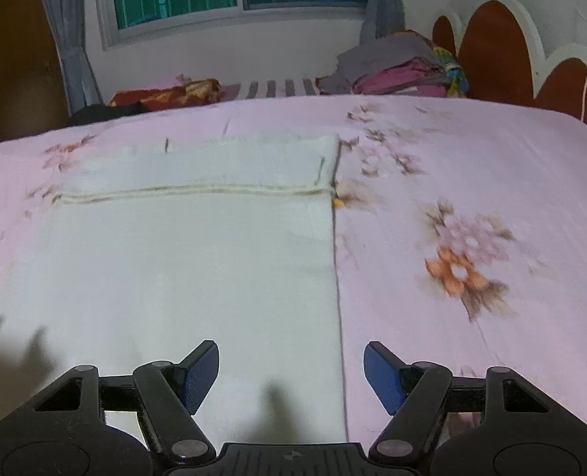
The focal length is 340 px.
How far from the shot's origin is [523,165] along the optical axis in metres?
0.455

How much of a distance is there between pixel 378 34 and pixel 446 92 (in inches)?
26.98

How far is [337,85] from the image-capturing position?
161.9cm

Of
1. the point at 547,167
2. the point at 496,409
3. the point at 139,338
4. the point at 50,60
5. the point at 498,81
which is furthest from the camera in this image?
the point at 50,60

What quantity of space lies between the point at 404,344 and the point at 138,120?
26.42 inches

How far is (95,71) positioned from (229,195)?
2087 millimetres

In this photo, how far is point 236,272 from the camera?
30.7cm

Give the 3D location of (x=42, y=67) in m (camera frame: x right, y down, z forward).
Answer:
(-1.636, -1.170, 1.657)

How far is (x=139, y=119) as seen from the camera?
65.9 centimetres

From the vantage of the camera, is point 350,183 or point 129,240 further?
point 350,183

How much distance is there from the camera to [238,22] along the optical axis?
1746 mm

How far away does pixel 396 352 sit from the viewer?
0.778 feet

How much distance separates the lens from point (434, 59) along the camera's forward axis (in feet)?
4.296

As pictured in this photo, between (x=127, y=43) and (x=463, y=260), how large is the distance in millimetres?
2216

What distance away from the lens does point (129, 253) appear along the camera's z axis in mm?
335

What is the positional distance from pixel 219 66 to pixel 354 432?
2.100m

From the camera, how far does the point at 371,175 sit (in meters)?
0.432

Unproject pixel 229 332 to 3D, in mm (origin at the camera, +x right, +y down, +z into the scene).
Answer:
(-50, 73, 259)

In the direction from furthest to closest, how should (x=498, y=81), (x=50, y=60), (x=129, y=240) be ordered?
(x=50, y=60) > (x=498, y=81) > (x=129, y=240)

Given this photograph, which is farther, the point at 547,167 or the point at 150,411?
the point at 547,167

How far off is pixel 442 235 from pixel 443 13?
1.868m

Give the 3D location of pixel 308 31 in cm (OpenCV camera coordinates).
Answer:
(9.0, -121.9, 178.8)
